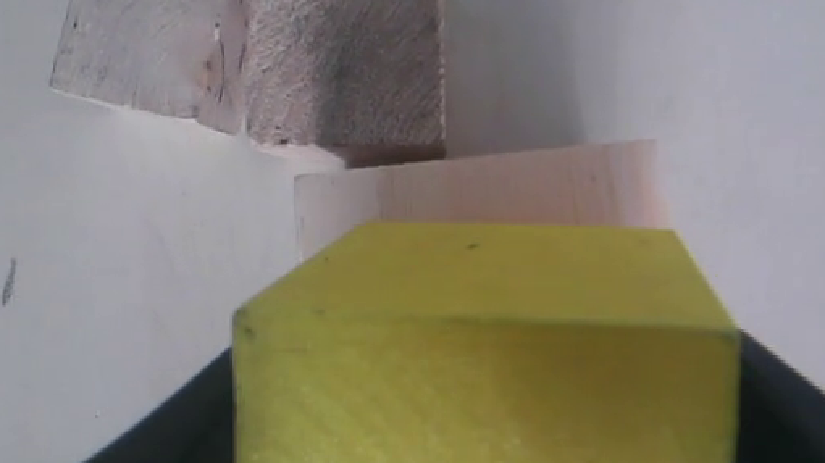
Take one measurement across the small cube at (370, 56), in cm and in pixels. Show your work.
Physical size ~ 4.9 cm
Endpoints: (247, 56), (441, 56)
Size in pixels = 441 - 247 = 194 px
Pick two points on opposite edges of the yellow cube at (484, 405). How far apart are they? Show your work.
Physical size ~ 5.4 cm
Endpoints: (238, 405), (737, 405)
Size in pixels = 737 - 238 = 499 px
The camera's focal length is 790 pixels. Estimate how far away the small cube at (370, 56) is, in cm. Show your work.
Depth = focal length * physical size / size in pixels = 790 * 4.9 / 194 = 20.0 cm
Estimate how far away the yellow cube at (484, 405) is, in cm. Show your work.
Depth = focal length * physical size / size in pixels = 790 * 5.4 / 499 = 8.5 cm
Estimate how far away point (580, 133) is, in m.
0.252
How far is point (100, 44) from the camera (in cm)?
21.0
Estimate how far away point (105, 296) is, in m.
0.243
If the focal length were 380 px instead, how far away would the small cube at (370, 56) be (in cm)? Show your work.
Depth = focal length * physical size / size in pixels = 380 * 4.9 / 194 = 9.6 cm
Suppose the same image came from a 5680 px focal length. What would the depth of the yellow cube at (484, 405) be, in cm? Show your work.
Depth = focal length * physical size / size in pixels = 5680 * 5.4 / 499 = 61.5 cm
